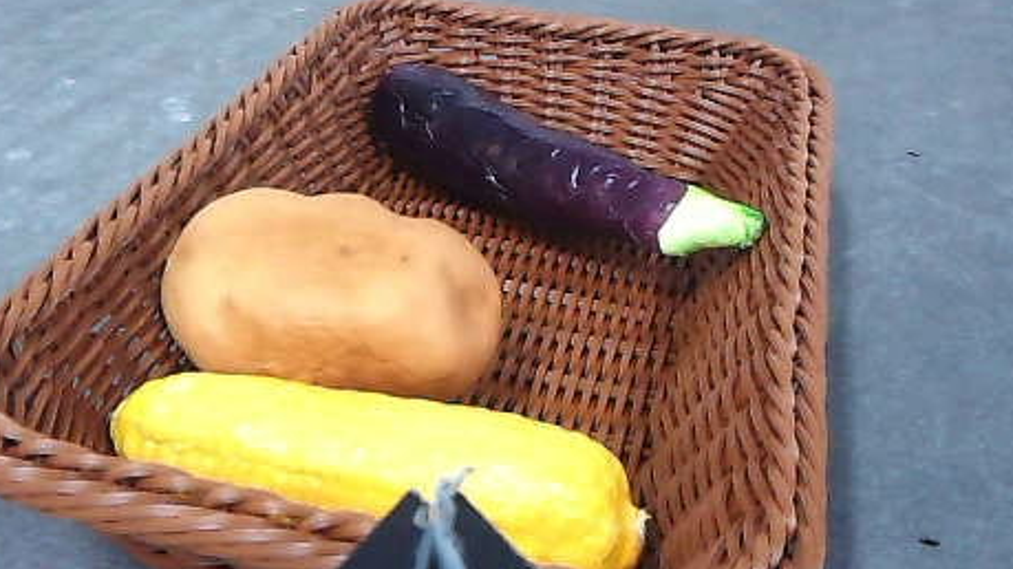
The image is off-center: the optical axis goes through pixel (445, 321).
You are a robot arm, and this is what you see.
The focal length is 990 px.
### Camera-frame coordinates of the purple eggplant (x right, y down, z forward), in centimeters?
(2.8, -5.4, 33.9)

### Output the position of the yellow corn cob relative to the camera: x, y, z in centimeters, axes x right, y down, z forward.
(-1.4, 3.0, 22.1)

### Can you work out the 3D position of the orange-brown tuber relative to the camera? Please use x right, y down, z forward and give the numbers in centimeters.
(-2.9, -0.7, 24.5)

